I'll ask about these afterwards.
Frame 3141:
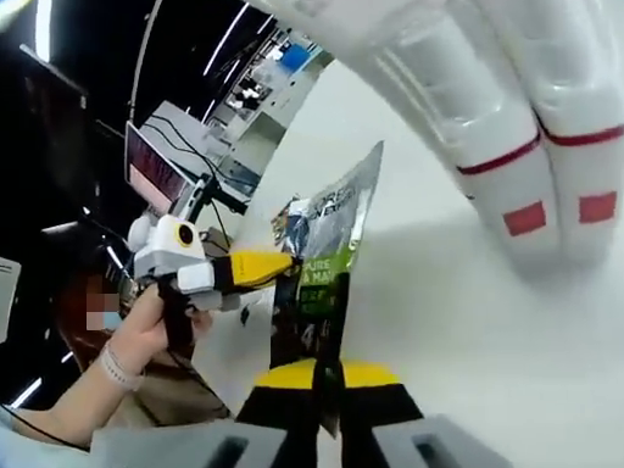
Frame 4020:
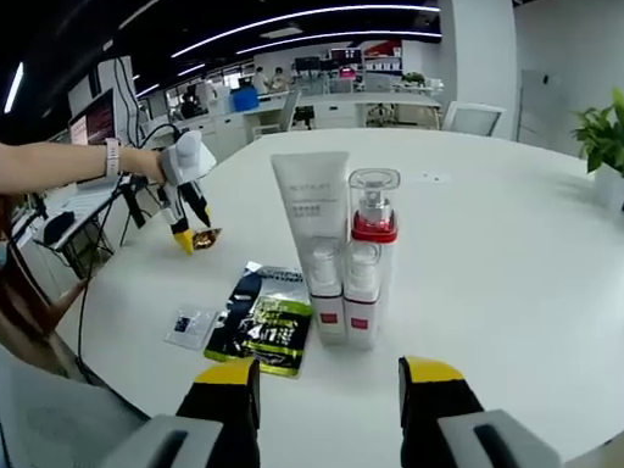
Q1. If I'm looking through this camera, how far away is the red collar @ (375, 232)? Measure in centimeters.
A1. 19.1 cm

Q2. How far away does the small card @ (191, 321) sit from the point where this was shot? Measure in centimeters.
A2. 30.2 cm

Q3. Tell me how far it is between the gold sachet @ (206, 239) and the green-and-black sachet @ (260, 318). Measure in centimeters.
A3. 23.7 cm

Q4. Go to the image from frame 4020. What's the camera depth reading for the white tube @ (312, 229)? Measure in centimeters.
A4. 21.0 cm

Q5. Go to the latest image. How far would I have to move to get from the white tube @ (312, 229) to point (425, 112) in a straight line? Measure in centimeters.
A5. 469.1 cm

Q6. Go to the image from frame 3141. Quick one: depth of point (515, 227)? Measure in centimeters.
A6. 6.7 cm

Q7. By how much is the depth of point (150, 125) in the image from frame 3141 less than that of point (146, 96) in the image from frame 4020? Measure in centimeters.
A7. 93.6 cm

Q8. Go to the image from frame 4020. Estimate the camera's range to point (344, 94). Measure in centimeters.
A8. 296.2 cm

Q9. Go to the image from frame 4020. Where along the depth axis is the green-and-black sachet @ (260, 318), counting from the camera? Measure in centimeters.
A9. 28.8 cm

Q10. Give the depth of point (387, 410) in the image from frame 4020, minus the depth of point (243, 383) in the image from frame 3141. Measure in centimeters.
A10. -6.5 cm

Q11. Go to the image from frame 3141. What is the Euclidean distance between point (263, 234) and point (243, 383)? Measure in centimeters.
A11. 23.8 cm

